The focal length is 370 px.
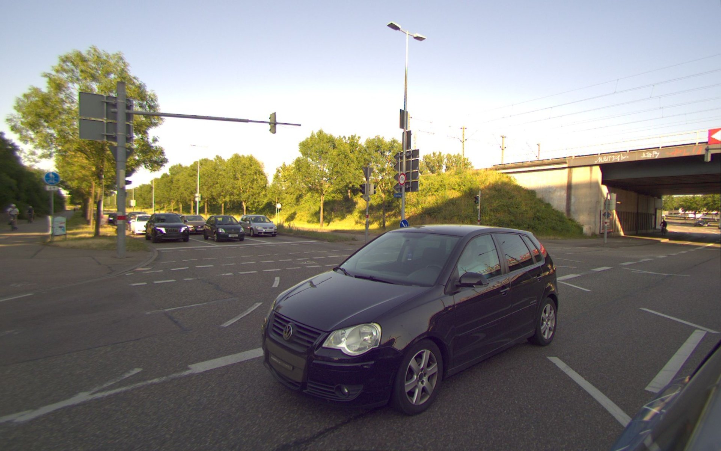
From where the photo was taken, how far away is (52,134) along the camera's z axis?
18936 mm

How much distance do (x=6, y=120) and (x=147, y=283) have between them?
57.1 ft

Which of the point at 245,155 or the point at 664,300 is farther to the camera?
the point at 245,155

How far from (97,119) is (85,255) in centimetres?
478

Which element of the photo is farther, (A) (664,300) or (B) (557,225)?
(B) (557,225)

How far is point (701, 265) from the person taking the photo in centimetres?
1315

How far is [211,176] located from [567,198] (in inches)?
2153

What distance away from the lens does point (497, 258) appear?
13.6 ft

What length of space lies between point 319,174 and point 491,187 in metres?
17.2

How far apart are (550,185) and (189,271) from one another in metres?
34.9

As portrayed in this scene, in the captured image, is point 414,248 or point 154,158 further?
point 154,158

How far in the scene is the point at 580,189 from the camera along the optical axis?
33.7 meters

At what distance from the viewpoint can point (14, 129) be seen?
1938 centimetres

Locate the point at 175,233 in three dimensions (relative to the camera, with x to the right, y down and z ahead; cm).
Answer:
(-997, 63, 2068)

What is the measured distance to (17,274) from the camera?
9.40 m

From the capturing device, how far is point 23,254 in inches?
514

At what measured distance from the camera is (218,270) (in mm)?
10573

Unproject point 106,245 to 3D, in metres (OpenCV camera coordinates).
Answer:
(-11.20, 1.05, 16.76)

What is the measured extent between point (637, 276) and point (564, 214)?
2553cm

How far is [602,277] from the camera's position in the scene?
9.87 meters

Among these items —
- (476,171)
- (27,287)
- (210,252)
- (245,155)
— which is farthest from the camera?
(245,155)

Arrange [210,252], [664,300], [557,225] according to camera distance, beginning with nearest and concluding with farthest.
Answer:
[664,300], [210,252], [557,225]

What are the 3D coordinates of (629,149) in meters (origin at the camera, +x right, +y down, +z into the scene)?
(22.35, -5.62, 30.48)
